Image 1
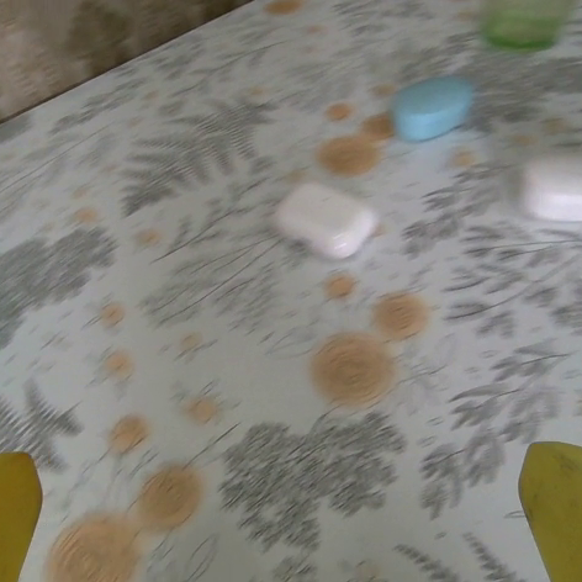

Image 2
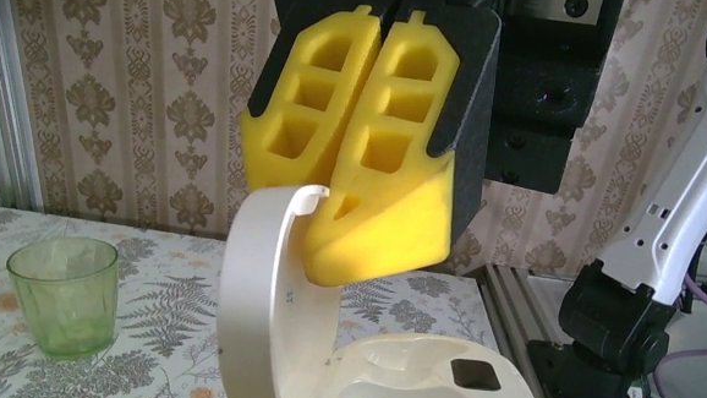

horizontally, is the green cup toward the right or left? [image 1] right
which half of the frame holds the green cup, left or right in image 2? left
